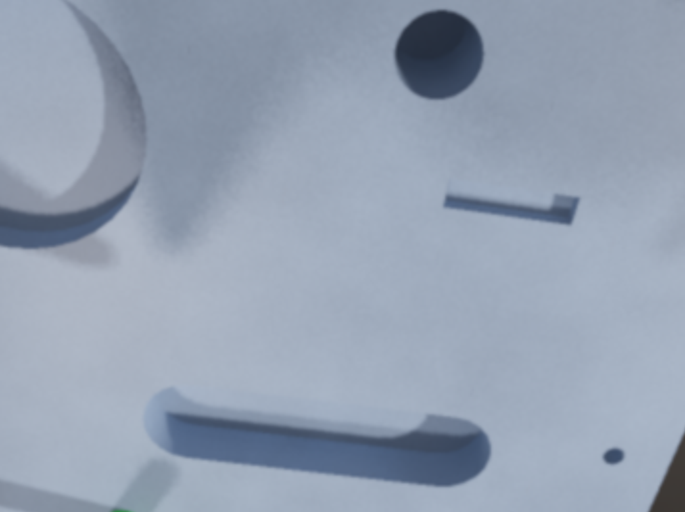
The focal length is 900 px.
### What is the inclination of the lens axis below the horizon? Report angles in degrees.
62

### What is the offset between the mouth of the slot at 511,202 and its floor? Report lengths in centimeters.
0.3

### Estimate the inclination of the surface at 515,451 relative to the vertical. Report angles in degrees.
90

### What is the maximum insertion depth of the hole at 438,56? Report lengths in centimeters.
2.4

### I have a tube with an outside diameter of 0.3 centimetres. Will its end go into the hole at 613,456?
yes

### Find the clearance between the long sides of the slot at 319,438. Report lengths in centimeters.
2.0

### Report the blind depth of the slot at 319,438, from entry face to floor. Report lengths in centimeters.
1.2

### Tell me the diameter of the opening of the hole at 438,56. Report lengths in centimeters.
1.5

